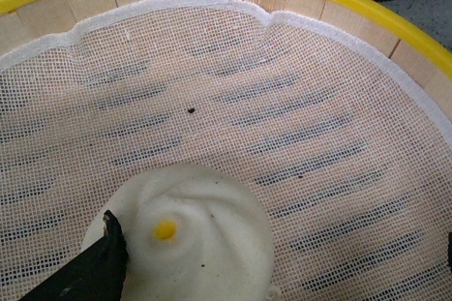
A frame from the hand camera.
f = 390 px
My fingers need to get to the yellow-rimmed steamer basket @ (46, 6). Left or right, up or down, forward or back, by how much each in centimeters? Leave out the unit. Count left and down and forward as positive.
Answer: +8.2, -4.9, +7.2
